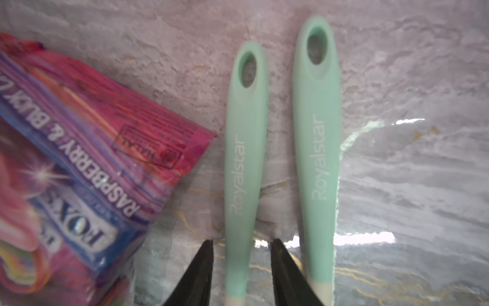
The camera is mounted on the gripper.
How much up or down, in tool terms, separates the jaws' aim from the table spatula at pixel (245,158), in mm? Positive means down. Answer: -50
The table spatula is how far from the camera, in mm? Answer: 77
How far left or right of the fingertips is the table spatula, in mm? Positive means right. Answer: 1
